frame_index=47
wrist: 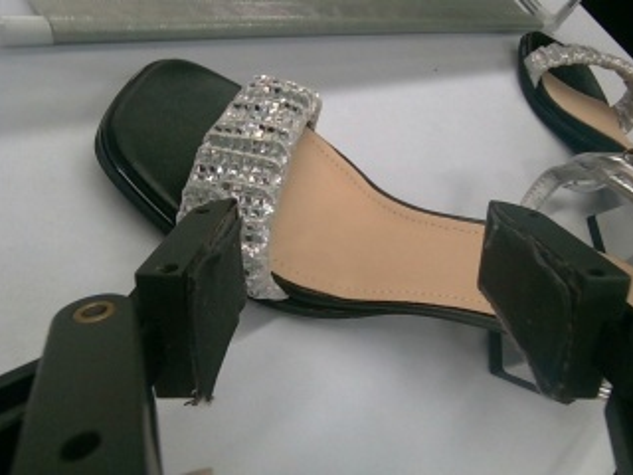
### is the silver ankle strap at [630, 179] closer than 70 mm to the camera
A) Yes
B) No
B

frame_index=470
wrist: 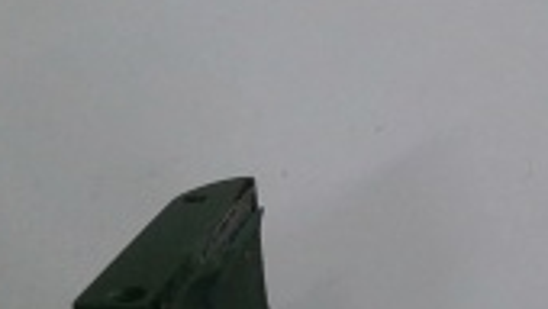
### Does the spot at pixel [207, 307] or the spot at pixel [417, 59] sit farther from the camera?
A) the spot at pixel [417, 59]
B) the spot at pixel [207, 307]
A

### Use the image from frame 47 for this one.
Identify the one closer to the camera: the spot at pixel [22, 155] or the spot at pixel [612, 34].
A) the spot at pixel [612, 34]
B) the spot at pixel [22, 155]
B

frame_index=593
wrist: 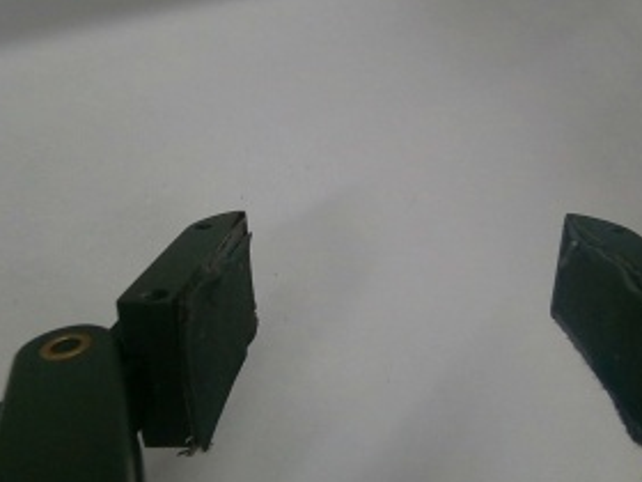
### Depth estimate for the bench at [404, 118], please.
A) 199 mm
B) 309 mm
A

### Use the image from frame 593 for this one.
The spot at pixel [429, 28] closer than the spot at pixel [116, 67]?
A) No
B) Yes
A

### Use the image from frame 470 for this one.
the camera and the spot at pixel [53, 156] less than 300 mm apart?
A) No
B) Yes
B

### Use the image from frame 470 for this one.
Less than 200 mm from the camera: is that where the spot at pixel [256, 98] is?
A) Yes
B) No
A

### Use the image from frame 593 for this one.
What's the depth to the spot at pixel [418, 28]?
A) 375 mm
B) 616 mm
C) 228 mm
C

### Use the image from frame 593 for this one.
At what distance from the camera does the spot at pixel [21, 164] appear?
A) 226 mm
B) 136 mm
B

